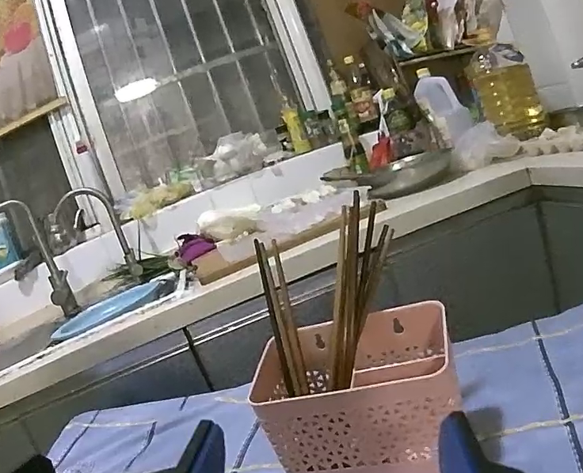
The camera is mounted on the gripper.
Distance from the surface at 5,325 to the surface at 85,436? -> 81.7 cm.
What's the camera's distance to the surface at 191,134? -> 158.4 cm.
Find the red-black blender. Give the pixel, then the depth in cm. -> Not visible.
